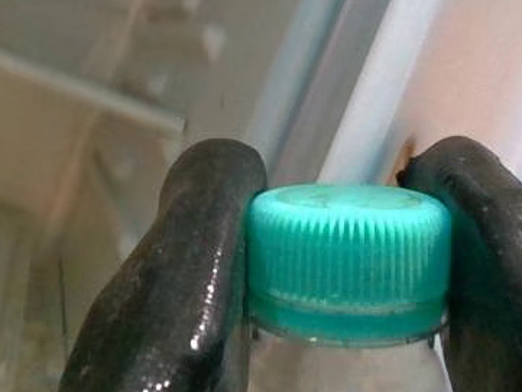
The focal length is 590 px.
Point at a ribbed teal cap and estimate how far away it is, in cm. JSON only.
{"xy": [347, 259], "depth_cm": 7.4}
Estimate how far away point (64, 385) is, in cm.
5.8
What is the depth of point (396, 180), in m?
0.100
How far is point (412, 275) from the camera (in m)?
0.075
